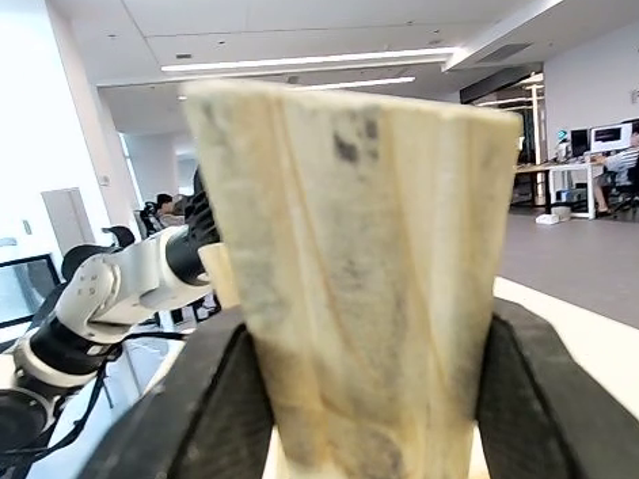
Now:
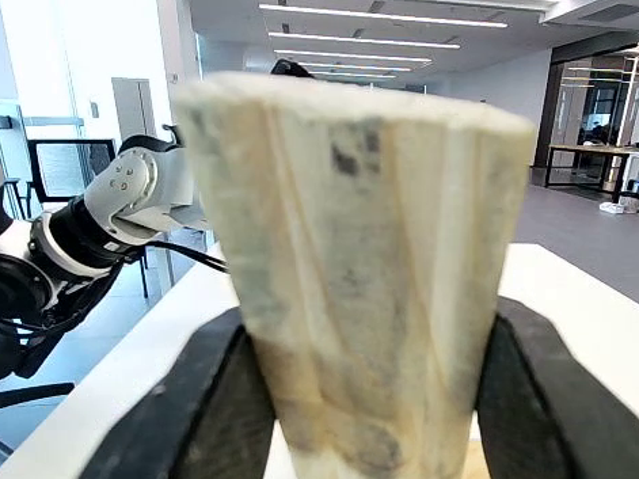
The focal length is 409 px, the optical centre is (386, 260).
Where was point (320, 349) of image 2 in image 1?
moved
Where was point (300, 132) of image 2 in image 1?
moved
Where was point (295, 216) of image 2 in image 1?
moved
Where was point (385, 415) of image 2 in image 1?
moved
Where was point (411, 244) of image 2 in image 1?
moved
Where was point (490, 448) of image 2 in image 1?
on the gripper
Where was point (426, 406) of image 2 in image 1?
moved
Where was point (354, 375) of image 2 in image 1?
moved
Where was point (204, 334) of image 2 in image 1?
on the gripper
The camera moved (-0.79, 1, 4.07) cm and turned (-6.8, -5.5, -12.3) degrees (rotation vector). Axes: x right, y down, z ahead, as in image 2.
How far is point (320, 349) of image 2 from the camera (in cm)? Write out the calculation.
Same point in image 1: it moved, so can't triangulate
Estimated depth ≈ 7.1 cm
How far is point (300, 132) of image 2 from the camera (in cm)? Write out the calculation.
Same point in image 1: it moved, so can't triangulate
Estimated depth ≈ 5.9 cm
